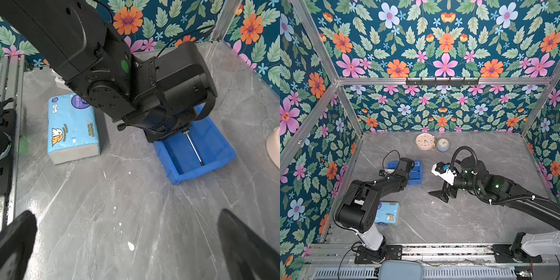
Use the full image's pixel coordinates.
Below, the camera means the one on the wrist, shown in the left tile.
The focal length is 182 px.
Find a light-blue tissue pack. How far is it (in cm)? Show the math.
Location: (72, 129)
Endpoints: (63, 94), (76, 159)
Size in pixels = sqrt((76 - 63)^2 + (159 - 94)^2) = 66 px
Real size ≈ 14.1 cm
Distance = focal length * real size / size in pixels = 182 * 14.1 / 66 = 38.9 cm
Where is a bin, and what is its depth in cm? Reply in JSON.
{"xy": [221, 137], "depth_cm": 36.2}
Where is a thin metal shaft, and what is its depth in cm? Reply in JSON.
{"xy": [194, 148], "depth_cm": 41.8}
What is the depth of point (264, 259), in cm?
6.6
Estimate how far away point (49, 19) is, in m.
0.14
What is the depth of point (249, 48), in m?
0.62
